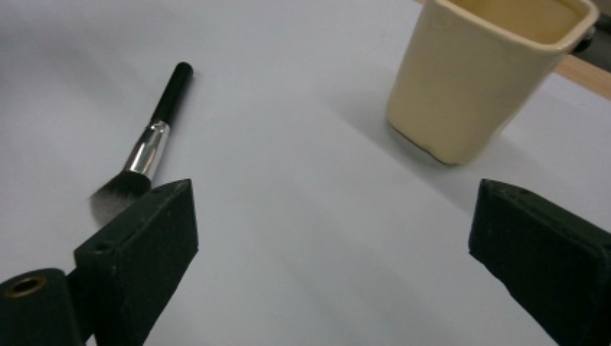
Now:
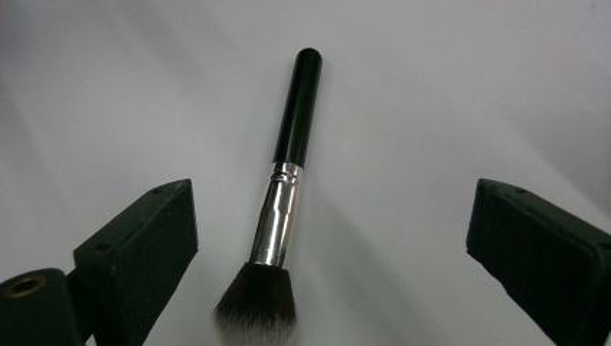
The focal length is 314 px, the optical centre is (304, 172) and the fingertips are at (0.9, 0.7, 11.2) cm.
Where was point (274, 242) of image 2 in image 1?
[138, 159]
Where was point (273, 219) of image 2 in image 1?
[140, 149]
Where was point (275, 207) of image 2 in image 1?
[144, 142]
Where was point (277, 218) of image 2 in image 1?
[144, 148]
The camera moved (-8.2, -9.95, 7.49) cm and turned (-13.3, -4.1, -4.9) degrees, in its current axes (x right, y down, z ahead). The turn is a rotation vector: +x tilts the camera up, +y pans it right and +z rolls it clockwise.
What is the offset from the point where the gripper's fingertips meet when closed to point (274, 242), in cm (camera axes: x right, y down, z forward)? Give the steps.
Same point in image 1: (138, 159)
Lens distortion: small
With the camera's turn undone = (138, 159) rotated by (13.3, 4.1, 4.9) degrees = (164, 72)
Shift in y = 72 - 242 = -170 px
Pixels from centre = 72 - 172 = -100 px
Depth = (focal length * move down - pixels from centre * move ahead) / shift = (314 * (-9.95) - (-100) * 7.49) / (-170) = (-3124.3 - (-749)) / (-170) = -2375.3 / (-170) = 14.0 cm
Right of the camera = (x - centre x) * depth / focal length = (274 - 304) * 14.0 / 314 = -1.3 cm
Down from the camera = (y - centre y) * depth / focal length = (242 - 172) * 14.0 / 314 = 3.1 cm
Offset = (right, down, depth) - fingertips = (-1.3, 3.1, 14.0) - (0.9, 0.7, 11.2) = (-2.2, 2.4, 2.8) cm
Between the fingers? no
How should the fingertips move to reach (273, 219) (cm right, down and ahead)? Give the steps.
Same point in image 1: (140, 149)
Lens distortion: small
With the camera's turn undone = (140, 149) rotated by (13.3, 4.1, 4.9) degrees = (166, 62)
Shift in y = 62 - 219 = -157 px
Pixels from centre = 62 - 172 = -110 px
Depth = (focal length * move down - pixels from centre * move ahead) / shift = (314 * (-9.95) - (-110) * 7.49) / (-157) = (-3124.3 - (-823.9)) / (-157) = -2300.4 / (-157) = 14.7 cm
Right of the camera = (x - centre x) * depth / focal length = (273 - 304) * 14.7 / 314 = -1.5 cm
Down from the camera = (y - centre y) * depth / focal length = (219 - 172) * 14.7 / 314 = 2.2 cm
Offset = (right, down, depth) - fingertips = (-1.5, 2.2, 14.7) - (0.9, 0.7, 11.2) = (-2.4, 1.5, 3.5) cm
Between the fingers? no
